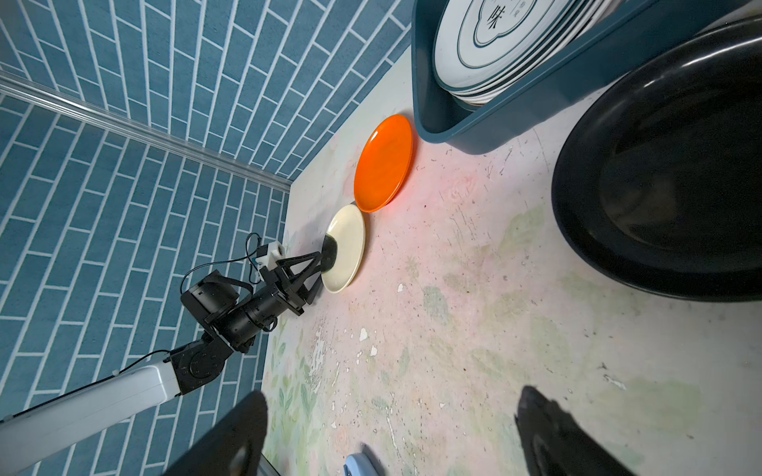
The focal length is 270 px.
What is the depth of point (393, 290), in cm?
36.8
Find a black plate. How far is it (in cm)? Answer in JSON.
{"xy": [657, 174], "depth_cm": 17.4}
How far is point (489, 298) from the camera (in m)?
0.26
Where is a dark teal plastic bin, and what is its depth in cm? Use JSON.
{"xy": [649, 25], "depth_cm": 16.0}
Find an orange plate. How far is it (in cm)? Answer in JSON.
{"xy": [387, 152], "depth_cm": 44.4}
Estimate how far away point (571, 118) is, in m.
0.23
